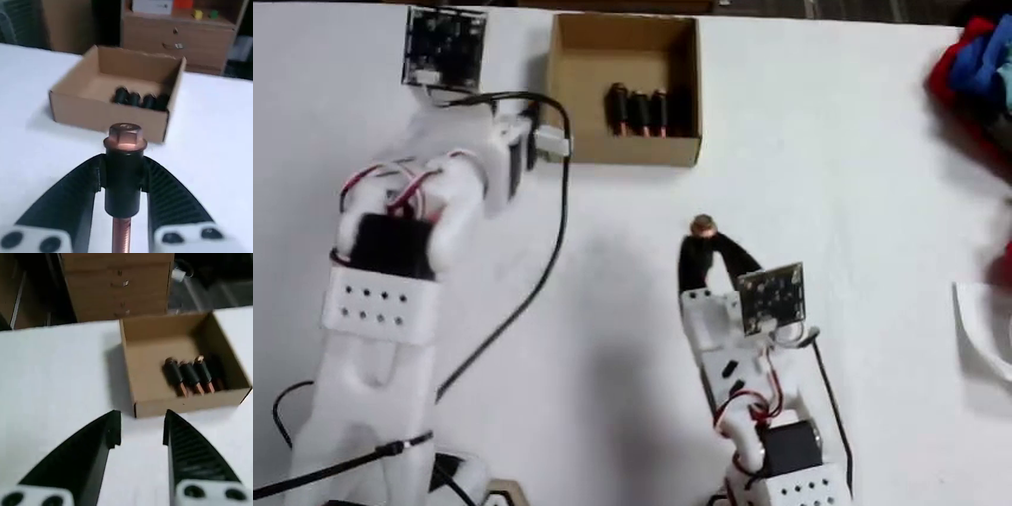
**Question:** From the camera's point of view, is the point at 83,330 or the box near 141,406 farther away?
**Answer:** The point at 83,330.

**Question:** Depth reading at the point at 173,392? Round it.
**Answer:** Around 34 cm.

**Question:** As seen in the photo, which lies farther from the camera: the point at 146,368 or the point at 20,272?
**Answer:** The point at 20,272.

**Question:** Are the camera and the point at 91,285 separated by more than 70 cm?
**Answer:** Yes.

**Question:** How far apart, point to point, are the point at 145,333 and the box near 141,406? Round it.
**Answer:** Around 15 cm.

**Question:** For this image, determine the depth of the point at 82,380. Round it.
**Answer:** Around 37 cm.

**Question:** Find out if the point at 145,333 is farther than 20 cm from the camera
**Answer:** Yes.

